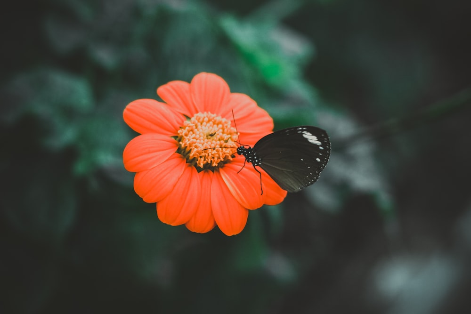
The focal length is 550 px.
> 9.6cm — is the flower disc florets closer than that to the camera?
no
> Compare the depth of the black butterfly and the point at (x=49, y=116); which is closer to the camera?
the black butterfly
> Which of the flower petal near (x=203, y=207) and the point at (x=3, y=134) is at the front, depth-wise?
the flower petal near (x=203, y=207)
> Distance of the orange flower from the lens?
around 22.3cm
> Please report the distance between the lens and the point at (x=47, y=148).
around 26.7cm
> Please tell me the depth of the point at (x=6, y=191) as seen from the camera.
around 26.6cm
> need distance the flower disc florets near (x=207, y=140) to the black butterfly near (x=290, y=156)
around 3.5cm
